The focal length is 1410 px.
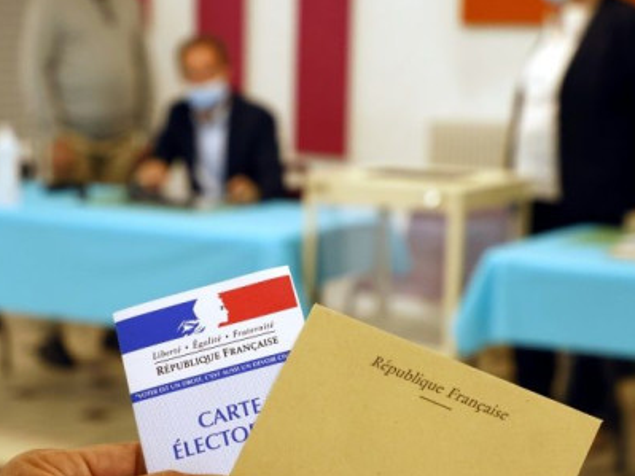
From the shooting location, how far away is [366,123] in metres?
7.76

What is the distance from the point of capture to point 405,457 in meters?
0.95

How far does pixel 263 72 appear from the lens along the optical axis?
26.5 ft

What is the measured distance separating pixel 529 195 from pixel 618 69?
22.2 inches

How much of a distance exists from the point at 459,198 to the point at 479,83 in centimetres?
313

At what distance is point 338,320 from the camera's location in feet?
3.08

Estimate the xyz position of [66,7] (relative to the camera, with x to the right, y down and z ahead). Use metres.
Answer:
(-1.13, -1.04, 6.33)

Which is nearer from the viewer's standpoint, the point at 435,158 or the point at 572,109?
the point at 572,109

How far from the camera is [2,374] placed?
604 cm

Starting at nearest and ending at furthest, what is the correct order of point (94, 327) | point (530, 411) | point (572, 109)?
point (530, 411) → point (572, 109) → point (94, 327)

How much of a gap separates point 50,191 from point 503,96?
276 cm

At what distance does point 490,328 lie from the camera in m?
4.22

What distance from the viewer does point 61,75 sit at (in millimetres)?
6437

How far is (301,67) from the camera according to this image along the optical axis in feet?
26.0

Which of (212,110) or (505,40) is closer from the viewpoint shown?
(212,110)

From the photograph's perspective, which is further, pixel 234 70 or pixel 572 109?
pixel 234 70

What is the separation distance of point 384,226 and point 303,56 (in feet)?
9.72

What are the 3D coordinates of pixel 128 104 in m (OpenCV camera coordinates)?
(-0.88, -0.62, 6.51)

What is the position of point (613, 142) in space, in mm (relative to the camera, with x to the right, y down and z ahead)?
(1048, -338, 5043)

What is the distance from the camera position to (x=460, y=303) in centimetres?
435

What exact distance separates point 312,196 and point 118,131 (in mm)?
2244

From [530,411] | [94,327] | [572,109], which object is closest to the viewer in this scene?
[530,411]

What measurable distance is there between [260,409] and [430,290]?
15.4 feet
